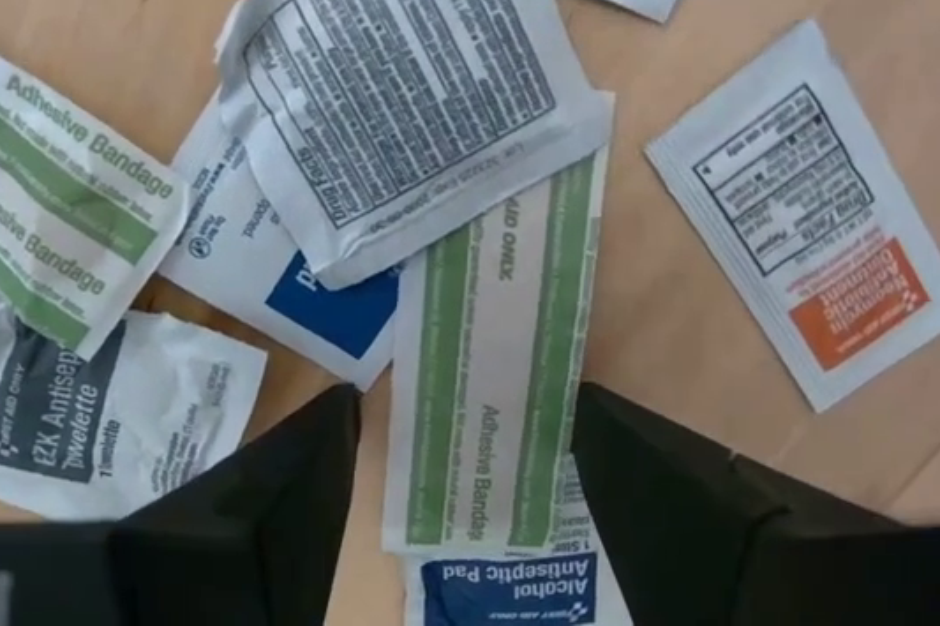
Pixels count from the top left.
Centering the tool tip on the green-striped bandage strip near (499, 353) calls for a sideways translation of 0.5 cm right.
